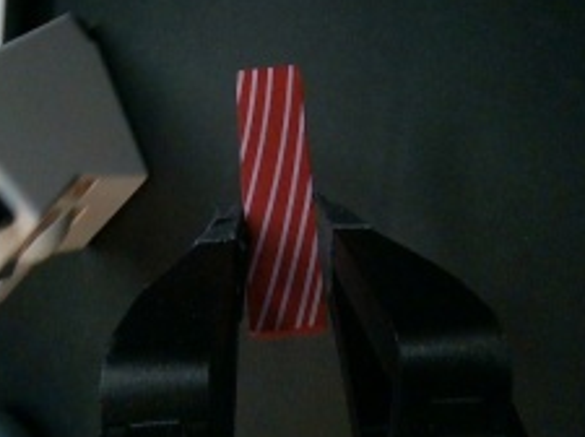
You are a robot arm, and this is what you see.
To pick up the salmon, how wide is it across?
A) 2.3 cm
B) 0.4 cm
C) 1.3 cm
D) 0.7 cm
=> A) 2.3 cm
